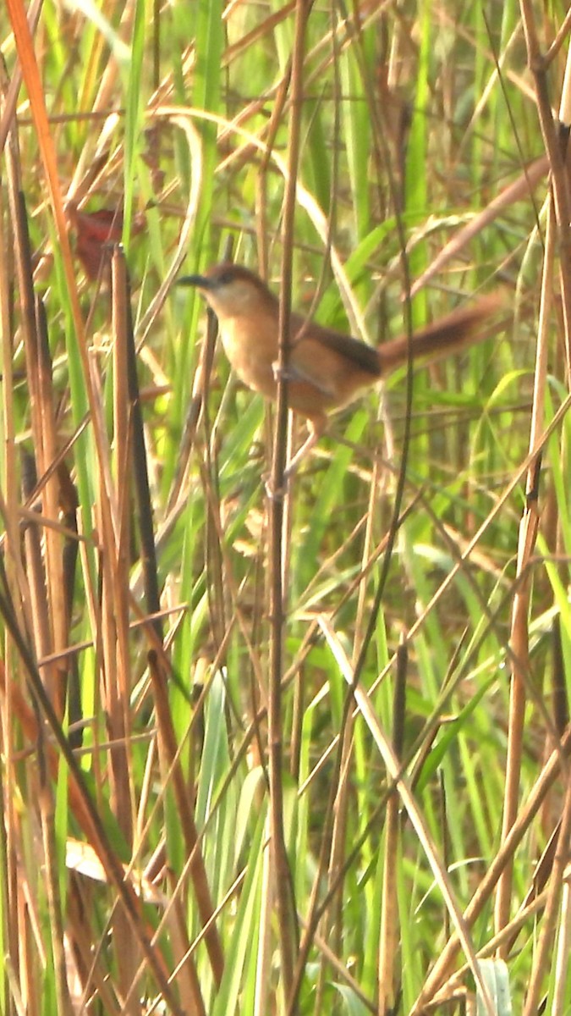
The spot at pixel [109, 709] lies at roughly 1.11 m from the camera.
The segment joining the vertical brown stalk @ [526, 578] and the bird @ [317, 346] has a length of 0.37 m.
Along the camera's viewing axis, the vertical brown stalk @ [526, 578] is 1.12 m out.
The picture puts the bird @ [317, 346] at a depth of 1.44 m.
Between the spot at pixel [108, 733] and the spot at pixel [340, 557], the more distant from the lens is the spot at pixel [340, 557].
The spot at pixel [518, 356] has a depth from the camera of 1.56 m.
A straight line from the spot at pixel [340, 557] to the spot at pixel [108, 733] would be 0.45 m long.
